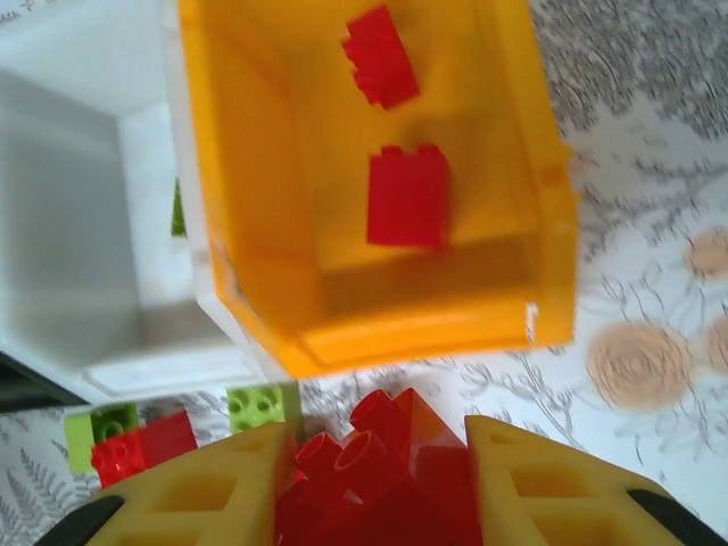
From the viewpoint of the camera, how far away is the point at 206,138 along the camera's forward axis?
0.16 meters

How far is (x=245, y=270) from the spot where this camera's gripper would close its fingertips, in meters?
0.09

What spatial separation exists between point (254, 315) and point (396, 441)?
9.6cm

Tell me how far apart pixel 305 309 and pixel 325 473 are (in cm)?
12.5

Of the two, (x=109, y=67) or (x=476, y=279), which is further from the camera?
(x=109, y=67)

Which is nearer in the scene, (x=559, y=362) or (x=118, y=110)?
(x=559, y=362)

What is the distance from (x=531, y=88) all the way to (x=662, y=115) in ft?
0.32

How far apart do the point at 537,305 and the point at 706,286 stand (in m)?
0.08

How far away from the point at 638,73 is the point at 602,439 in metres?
0.16

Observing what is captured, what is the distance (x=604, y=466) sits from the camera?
0.225ft

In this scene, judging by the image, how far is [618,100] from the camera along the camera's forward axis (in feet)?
0.64

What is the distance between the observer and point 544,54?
0.20 m

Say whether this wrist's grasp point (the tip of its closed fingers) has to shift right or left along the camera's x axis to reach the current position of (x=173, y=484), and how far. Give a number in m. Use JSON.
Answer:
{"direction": "left", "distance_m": 0.032}

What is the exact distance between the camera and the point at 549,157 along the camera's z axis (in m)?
0.13

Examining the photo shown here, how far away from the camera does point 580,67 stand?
199 mm

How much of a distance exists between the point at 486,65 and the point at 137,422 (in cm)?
27.6

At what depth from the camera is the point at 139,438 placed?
0.22 meters

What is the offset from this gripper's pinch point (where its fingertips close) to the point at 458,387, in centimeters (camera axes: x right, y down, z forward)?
(4.2, 1.9, 11.8)

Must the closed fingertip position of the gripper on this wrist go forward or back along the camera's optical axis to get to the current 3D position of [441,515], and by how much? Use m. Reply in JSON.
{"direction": "back", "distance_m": 0.024}

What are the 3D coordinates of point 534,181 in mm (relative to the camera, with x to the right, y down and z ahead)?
(49, -27, 131)

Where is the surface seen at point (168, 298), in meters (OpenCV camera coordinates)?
(-0.116, 0.015, 0.259)

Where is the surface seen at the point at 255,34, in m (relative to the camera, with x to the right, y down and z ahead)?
(-0.052, -0.110, 0.203)

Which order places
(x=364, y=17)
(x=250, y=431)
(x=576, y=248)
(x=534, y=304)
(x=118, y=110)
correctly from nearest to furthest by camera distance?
(x=250, y=431) → (x=576, y=248) → (x=534, y=304) → (x=364, y=17) → (x=118, y=110)

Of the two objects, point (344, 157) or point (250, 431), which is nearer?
point (250, 431)

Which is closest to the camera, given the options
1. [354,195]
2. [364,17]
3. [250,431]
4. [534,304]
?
[250,431]

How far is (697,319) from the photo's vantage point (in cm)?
18.3

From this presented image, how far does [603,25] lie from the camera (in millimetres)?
196
